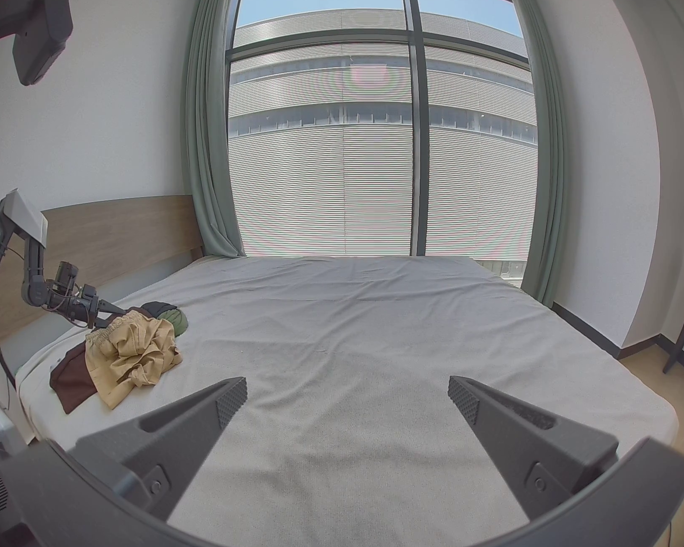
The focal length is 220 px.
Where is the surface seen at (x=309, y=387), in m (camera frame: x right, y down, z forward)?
(-0.070, 0.237, 0.424)

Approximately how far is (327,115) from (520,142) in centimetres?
142.0

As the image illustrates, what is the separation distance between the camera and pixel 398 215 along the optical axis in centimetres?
151.0

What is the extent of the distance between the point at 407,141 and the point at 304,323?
1407 millimetres

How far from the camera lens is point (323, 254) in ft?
5.248

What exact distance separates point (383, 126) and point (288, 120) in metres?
0.666

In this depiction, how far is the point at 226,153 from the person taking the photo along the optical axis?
1.277 m

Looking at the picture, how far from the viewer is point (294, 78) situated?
48.04 inches

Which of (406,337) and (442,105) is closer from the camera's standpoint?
(406,337)

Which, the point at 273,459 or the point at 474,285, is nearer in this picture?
the point at 273,459

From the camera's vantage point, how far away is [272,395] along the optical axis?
400 mm

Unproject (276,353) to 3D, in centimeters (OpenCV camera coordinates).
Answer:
(-16.9, 20.6, 52.8)

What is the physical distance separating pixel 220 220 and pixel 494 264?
2033 millimetres

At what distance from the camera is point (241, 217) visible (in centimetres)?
151.2

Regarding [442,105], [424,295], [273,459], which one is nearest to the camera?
[273,459]

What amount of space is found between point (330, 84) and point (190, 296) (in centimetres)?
159.7

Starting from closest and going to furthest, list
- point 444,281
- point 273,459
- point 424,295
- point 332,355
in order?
point 273,459 → point 332,355 → point 424,295 → point 444,281

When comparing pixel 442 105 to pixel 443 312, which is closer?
pixel 443 312

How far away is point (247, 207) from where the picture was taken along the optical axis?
1.493 meters

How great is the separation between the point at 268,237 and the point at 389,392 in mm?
1420

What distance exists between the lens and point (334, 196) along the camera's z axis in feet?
4.854

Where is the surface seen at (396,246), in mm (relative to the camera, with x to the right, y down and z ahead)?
(405, -200, 1577)

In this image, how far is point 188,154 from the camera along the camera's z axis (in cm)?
121.9
